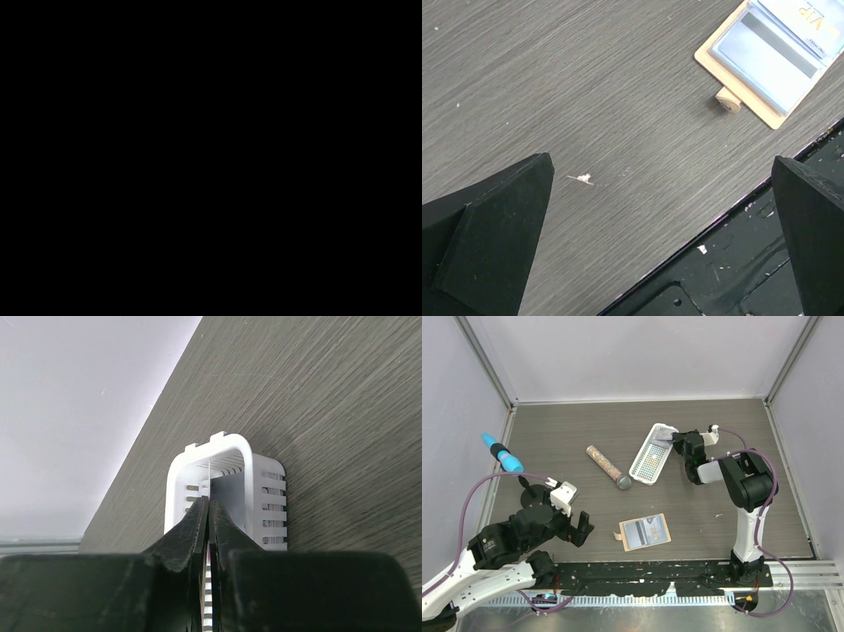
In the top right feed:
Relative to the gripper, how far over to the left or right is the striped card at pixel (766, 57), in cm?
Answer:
9.5 cm right
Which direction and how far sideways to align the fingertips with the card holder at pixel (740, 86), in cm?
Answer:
7.0 cm right
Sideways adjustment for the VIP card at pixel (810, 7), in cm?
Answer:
14.0 cm right
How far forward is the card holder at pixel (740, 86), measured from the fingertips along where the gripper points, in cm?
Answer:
about 16.4 cm
